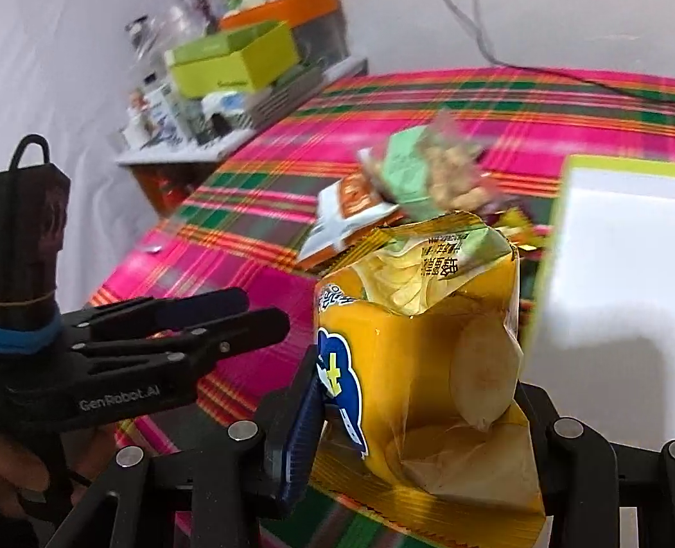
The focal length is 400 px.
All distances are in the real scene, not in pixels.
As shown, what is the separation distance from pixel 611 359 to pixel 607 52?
2.287ft

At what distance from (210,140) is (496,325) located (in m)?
0.77

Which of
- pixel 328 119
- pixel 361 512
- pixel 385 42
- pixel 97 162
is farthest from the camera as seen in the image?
pixel 97 162

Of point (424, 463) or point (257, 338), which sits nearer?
point (424, 463)

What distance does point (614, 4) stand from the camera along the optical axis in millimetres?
461

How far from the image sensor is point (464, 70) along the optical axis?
56.6cm

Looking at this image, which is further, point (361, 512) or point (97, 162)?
point (97, 162)

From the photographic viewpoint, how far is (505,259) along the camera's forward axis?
82mm

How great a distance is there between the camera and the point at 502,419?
3.29 inches

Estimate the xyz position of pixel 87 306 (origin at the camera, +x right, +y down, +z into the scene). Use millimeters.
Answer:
(-337, 47, 450)

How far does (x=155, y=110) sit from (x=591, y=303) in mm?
859

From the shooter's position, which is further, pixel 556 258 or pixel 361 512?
pixel 556 258

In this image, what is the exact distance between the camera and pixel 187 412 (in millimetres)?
266

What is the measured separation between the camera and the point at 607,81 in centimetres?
40.2

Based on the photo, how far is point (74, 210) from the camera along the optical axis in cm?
108.6

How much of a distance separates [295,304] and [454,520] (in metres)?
0.24

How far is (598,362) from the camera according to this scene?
0.577ft

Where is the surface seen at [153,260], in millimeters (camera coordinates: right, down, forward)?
(-230, -14, 453)

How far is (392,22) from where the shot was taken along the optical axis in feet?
2.59

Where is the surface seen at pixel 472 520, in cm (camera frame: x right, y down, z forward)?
(2.8, 5.8, 7.4)

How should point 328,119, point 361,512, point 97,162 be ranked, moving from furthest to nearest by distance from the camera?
point 97,162, point 328,119, point 361,512

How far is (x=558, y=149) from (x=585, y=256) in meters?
0.16

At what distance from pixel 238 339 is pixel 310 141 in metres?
0.41
